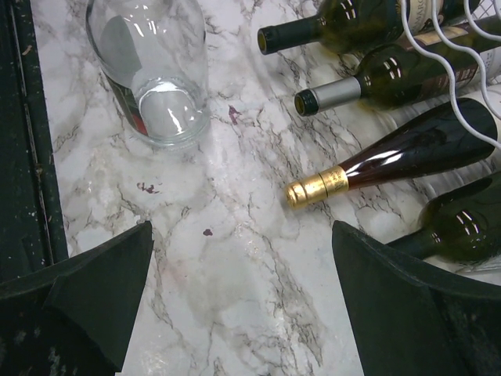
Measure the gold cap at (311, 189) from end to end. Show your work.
Physical span ≈ 6.6 cm
Opposite edges: (286, 199), (346, 176)
Span in the image = √((346 − 286)² + (199 − 176)²) = 64 px
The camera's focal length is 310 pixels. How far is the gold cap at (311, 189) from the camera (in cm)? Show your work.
Depth = focal length × physical span ÷ span in the image = 310 × 6.6 ÷ 64 = 32.0 cm
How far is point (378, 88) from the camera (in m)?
0.34
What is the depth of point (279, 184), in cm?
35.1
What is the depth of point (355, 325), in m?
0.12
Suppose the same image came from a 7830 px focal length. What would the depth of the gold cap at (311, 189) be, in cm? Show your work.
Depth = focal length × physical span ÷ span in the image = 7830 × 6.6 ÷ 64 = 807.5 cm
